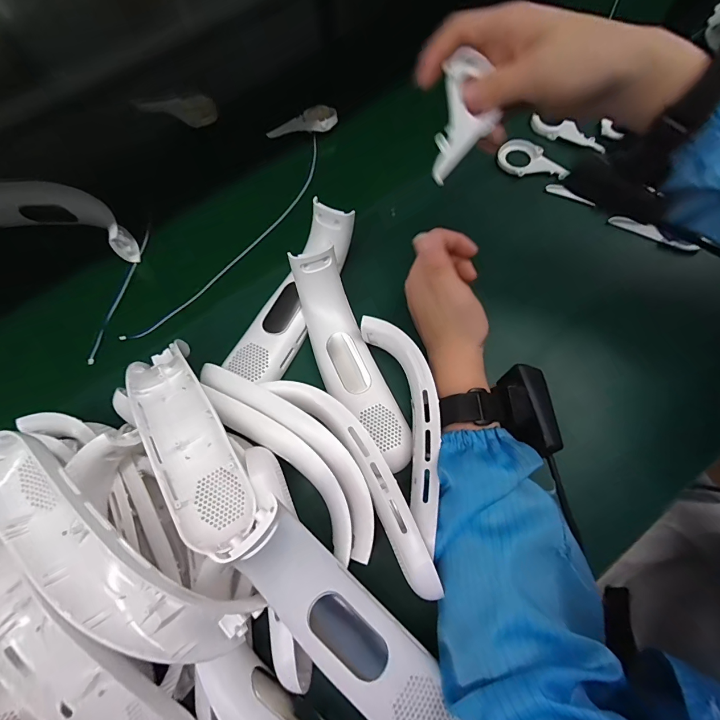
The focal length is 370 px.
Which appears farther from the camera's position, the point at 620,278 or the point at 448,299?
the point at 620,278

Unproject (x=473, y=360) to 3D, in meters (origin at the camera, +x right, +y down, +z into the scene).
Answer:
(0.087, 0.000, 0.287)

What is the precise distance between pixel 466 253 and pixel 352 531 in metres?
0.24

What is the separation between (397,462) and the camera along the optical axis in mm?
294

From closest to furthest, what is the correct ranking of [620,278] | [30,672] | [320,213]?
[30,672]
[320,213]
[620,278]

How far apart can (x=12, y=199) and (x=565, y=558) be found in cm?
61.4

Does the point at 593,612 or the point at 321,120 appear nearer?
the point at 593,612

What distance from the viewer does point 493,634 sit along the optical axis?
0.697 feet

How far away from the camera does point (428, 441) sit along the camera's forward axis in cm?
28.0

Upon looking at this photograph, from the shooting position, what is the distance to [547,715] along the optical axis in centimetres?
19.1

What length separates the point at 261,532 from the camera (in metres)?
0.20

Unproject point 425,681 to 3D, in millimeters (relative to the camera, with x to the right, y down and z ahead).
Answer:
(41, 199, 232)

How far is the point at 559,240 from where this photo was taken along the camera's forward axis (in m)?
0.47

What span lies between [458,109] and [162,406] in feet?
0.98

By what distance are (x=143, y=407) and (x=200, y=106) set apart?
415 mm

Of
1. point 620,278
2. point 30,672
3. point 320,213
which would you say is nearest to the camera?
point 30,672

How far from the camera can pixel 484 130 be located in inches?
9.93

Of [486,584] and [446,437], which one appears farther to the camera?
[446,437]

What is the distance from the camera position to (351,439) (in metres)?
0.28

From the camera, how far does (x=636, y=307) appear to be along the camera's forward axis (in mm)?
427

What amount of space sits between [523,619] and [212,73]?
980mm

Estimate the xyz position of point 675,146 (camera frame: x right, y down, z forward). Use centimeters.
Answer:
(21.0, -14.3, 24.9)

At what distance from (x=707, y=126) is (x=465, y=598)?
0.33 m
